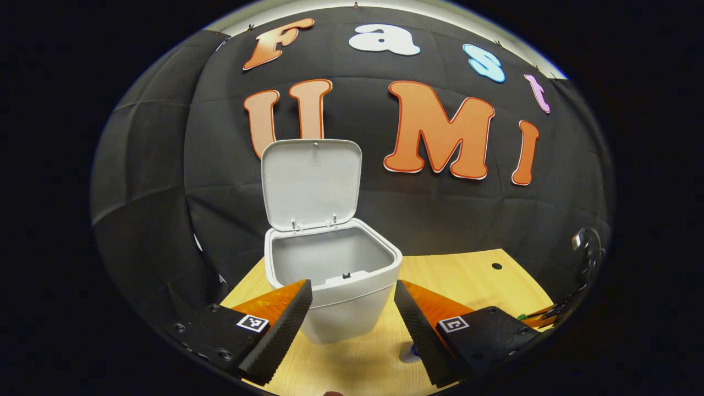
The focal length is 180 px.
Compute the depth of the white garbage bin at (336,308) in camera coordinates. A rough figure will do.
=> 237 mm
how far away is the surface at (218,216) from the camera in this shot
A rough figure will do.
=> 608 mm
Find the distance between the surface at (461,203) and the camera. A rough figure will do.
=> 574 mm
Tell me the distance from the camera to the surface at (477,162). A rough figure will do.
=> 483 mm
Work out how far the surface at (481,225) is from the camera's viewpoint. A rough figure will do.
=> 618 mm
